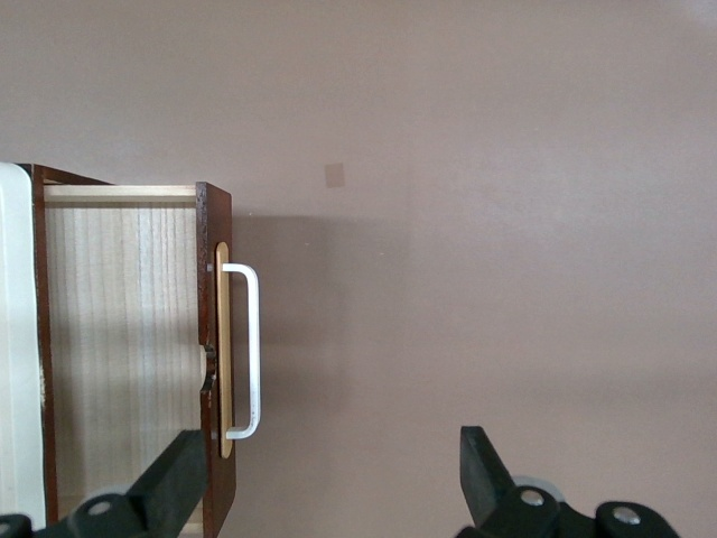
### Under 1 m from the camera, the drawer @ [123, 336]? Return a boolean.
True

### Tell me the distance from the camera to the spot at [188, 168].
0.554 m

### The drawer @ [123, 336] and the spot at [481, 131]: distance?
0.468 m

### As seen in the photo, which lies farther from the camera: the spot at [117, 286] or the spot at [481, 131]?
The spot at [481, 131]

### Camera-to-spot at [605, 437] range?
0.575 m

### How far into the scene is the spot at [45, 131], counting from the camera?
0.551 m

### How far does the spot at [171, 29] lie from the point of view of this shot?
0.542 m

